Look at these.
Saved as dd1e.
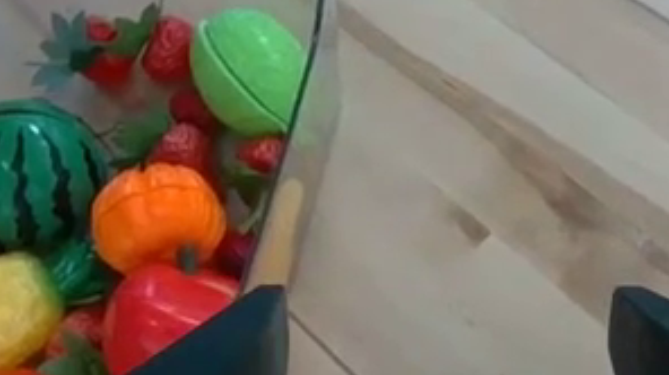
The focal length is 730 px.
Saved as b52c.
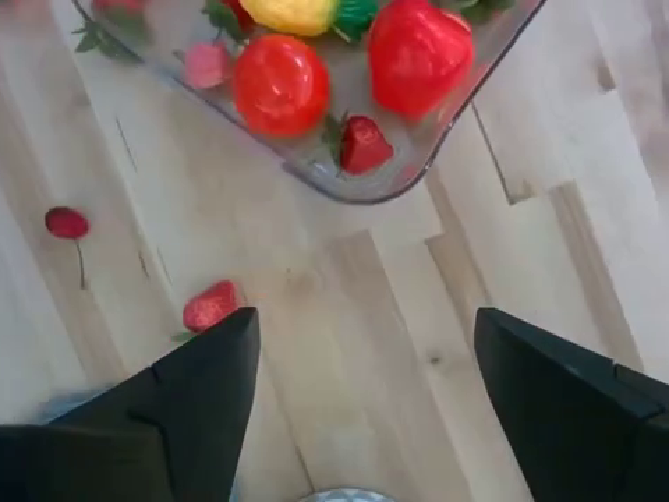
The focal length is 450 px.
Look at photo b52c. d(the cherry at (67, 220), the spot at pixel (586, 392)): 288 millimetres.
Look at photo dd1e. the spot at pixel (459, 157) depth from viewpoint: 338 millimetres.
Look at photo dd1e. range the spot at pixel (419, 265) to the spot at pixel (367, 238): 27 millimetres.
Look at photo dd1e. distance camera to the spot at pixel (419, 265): 319 millimetres.
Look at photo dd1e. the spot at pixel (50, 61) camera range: 365 millimetres.
